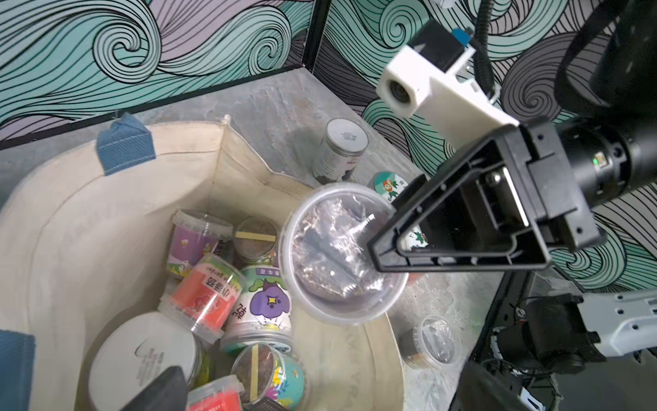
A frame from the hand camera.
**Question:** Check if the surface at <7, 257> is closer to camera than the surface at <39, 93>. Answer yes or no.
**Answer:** Yes

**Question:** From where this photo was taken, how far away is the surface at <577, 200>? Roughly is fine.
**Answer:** 14 centimetres

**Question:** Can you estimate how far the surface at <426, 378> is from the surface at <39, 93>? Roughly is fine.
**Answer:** 73 centimetres

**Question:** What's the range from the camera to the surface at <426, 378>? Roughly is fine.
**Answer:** 41 centimetres

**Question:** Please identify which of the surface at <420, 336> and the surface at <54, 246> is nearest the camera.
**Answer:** The surface at <54, 246>

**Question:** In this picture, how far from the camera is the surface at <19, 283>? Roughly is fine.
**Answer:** 15 centimetres

